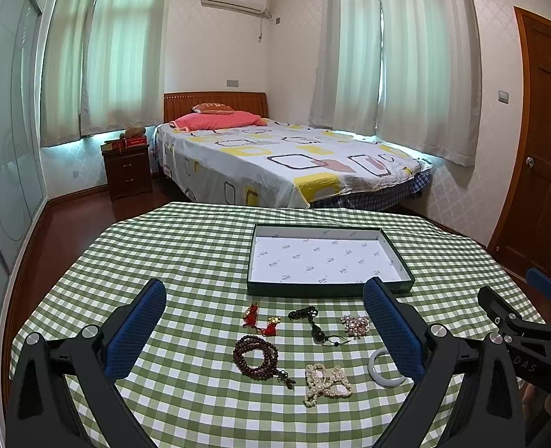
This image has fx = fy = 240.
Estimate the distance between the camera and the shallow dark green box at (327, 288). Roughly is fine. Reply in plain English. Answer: I'd estimate 402 mm.
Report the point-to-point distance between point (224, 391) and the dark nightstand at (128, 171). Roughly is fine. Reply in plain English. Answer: Looks like 2163 mm.
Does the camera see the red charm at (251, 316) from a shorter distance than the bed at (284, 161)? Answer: yes
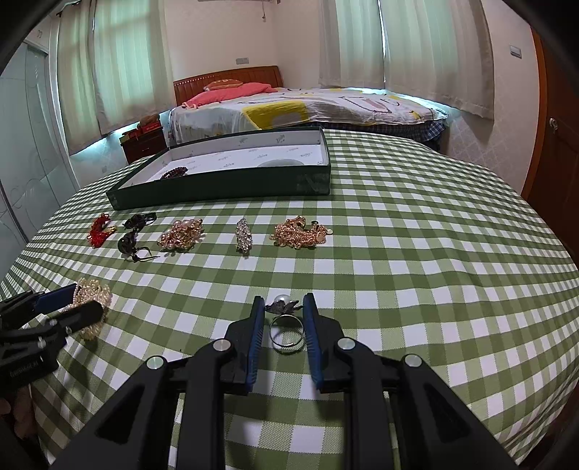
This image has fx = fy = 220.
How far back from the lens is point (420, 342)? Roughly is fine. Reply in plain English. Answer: The camera is 102 mm from point (420, 342).
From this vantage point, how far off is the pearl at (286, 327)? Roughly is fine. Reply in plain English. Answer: Depth: 122 mm.
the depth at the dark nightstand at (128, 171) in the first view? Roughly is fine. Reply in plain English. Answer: It's about 1848 mm away.
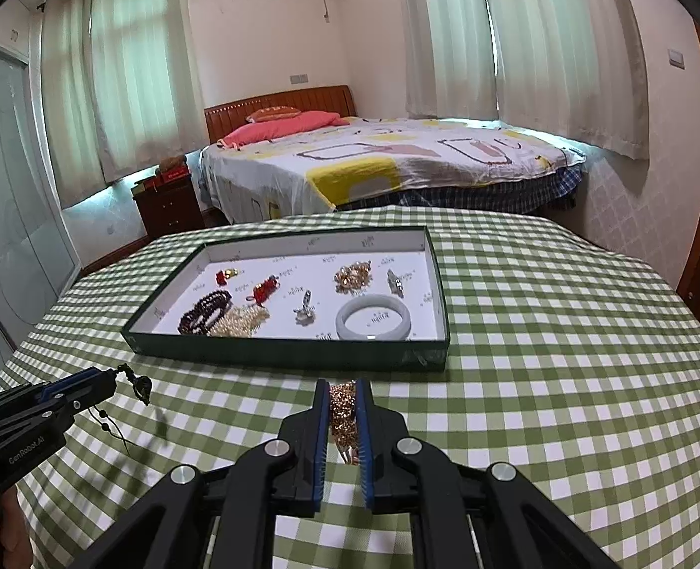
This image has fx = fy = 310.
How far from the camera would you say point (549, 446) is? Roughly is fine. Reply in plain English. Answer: Roughly 154 mm.
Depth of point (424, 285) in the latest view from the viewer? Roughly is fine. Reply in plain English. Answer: About 325 mm.
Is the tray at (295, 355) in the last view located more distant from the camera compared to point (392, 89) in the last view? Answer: no
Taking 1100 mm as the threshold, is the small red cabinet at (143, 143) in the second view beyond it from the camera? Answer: yes
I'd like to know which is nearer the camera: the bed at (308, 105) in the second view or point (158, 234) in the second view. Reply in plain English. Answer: Point (158, 234) in the second view is the nearer one.
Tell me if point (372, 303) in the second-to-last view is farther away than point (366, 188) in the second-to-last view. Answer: no
